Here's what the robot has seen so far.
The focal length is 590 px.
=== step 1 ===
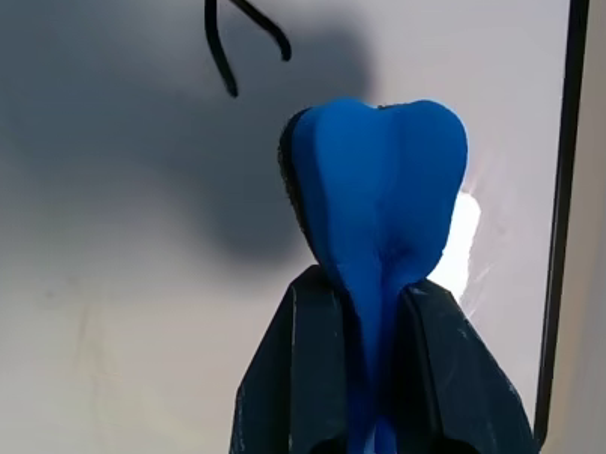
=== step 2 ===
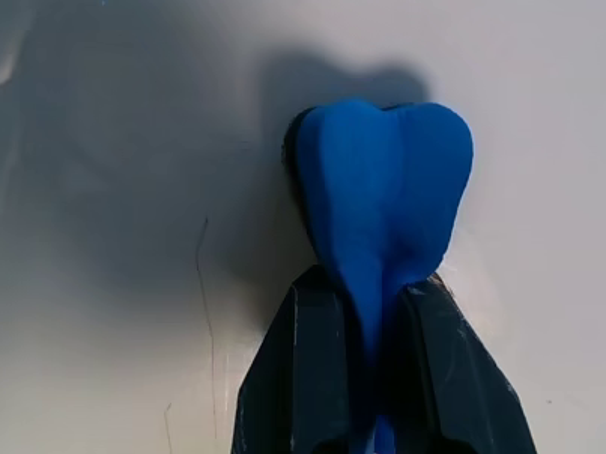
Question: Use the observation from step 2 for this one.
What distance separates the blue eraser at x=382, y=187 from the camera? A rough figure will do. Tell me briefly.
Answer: It's roughly 11 centimeters from the lens.

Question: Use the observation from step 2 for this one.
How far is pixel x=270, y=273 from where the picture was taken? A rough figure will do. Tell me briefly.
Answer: Estimated at 13 centimeters.

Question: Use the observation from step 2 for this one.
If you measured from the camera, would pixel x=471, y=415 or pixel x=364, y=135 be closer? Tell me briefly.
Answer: Pixel x=471, y=415 is closer to the camera.

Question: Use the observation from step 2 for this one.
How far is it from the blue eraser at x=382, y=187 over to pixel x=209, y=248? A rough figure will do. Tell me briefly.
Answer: Looks like 4 centimeters.

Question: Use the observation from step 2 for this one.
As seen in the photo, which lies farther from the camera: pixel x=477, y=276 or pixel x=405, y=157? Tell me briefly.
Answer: I think pixel x=477, y=276.

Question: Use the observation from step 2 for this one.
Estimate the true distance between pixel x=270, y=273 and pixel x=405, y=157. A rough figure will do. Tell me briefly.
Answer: It's about 4 centimeters.

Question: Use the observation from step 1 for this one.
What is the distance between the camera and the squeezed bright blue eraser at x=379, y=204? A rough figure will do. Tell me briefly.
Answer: Roughly 11 centimeters from the viewpoint.

